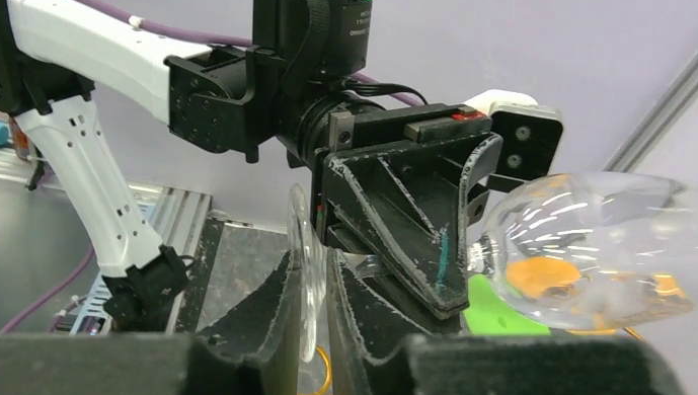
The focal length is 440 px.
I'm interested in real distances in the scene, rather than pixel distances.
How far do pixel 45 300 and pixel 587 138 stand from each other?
913 mm

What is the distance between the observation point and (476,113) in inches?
9.52

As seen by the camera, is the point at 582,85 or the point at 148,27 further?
the point at 582,85

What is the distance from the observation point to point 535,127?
26.1 cm

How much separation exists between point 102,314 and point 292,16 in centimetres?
52.4

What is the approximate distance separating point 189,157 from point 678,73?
835 mm

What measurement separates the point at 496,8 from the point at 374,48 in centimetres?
18.5

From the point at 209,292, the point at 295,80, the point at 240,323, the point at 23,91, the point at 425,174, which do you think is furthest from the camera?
the point at 209,292

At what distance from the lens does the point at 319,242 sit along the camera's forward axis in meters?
0.223

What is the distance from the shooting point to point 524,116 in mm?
260

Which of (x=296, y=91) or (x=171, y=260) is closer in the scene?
(x=296, y=91)

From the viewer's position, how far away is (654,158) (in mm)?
790

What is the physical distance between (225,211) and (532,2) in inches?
24.83

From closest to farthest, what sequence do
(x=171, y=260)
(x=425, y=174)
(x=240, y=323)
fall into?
(x=240, y=323), (x=425, y=174), (x=171, y=260)

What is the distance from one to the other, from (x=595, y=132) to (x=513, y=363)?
2.901ft

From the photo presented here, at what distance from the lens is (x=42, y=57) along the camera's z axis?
36.5 cm

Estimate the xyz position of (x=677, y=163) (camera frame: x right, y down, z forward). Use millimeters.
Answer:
(536, -55, 752)

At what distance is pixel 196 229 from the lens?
0.760 m

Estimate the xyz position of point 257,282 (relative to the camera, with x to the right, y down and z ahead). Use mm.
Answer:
(-24, 22, 112)

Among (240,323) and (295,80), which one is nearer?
(240,323)

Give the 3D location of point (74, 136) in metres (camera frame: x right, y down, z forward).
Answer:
(-0.280, -0.063, 0.427)

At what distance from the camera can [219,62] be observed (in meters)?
0.320

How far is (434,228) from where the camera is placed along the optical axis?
7.23 inches
